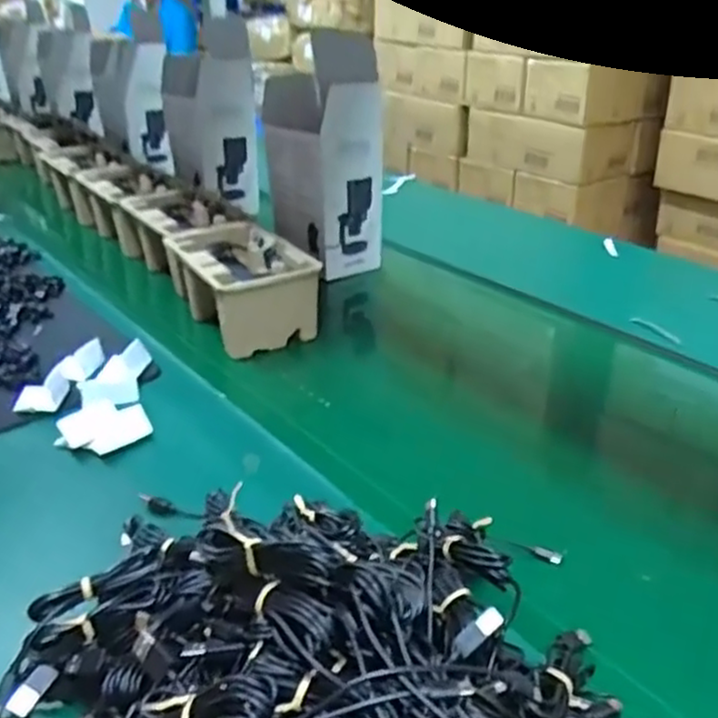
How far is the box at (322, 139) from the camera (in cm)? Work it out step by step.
Edges: (325, 28), (325, 281)
True size ≈ 41.0 cm
Apparent size = 281 - 28 = 253 px
Focal length ≈ 720 px
Depth = focal length × true size / apparent size = 720 × 41.0 / 253 = 116.7 cm
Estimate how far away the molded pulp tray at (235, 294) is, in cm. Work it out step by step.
Edges: (169, 268), (321, 268)
True size ≈ 21.6 cm
Apparent size = 321 - 169 = 152 px
Depth = focal length × true size / apparent size = 720 × 21.6 / 152 = 102.3 cm
